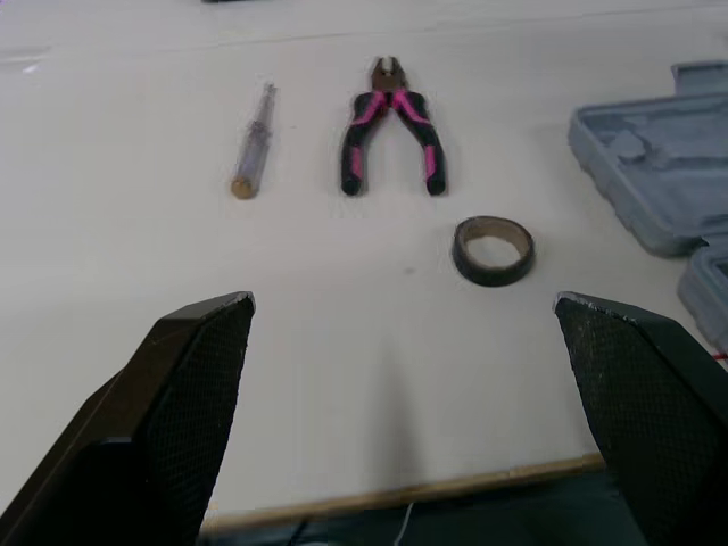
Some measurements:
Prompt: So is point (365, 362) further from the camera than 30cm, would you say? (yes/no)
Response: No

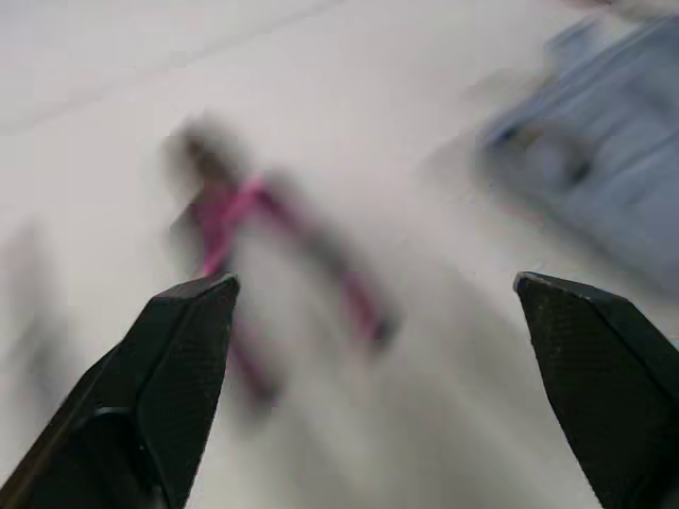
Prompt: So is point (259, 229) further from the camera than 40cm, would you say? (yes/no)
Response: No

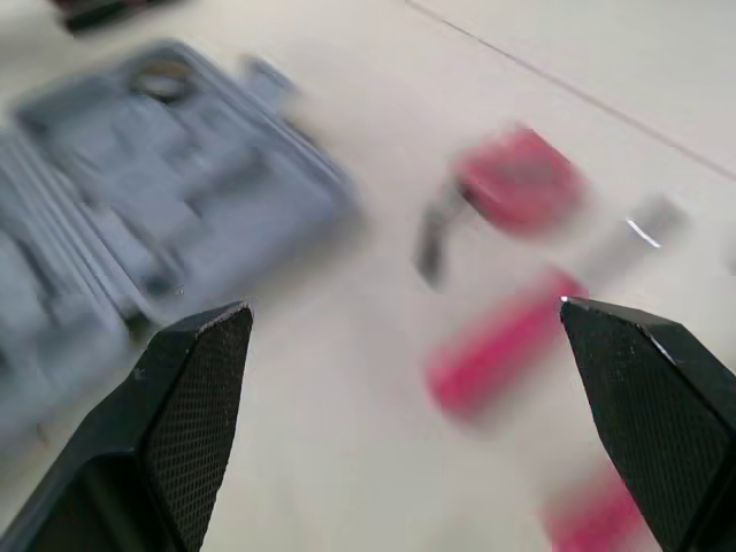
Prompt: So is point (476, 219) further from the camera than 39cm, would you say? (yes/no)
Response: No

